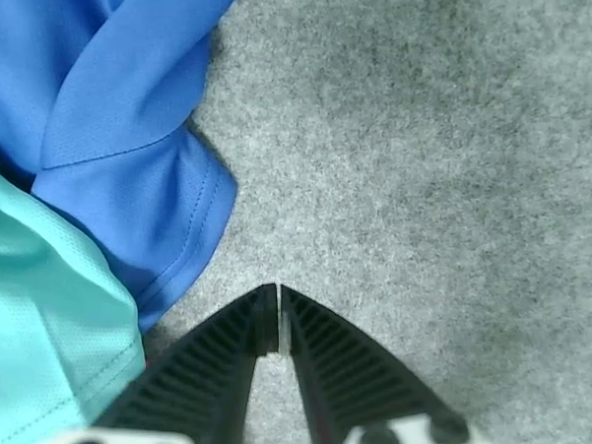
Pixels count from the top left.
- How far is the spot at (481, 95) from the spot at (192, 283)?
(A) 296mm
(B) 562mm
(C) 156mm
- C
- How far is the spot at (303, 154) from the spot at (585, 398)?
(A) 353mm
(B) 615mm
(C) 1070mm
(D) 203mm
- D
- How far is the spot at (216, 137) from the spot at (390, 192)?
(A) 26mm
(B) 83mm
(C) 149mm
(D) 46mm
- B
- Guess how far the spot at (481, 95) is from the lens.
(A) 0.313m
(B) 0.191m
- B
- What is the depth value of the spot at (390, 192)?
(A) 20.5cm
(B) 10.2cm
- A
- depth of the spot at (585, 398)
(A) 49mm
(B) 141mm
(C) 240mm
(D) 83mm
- C
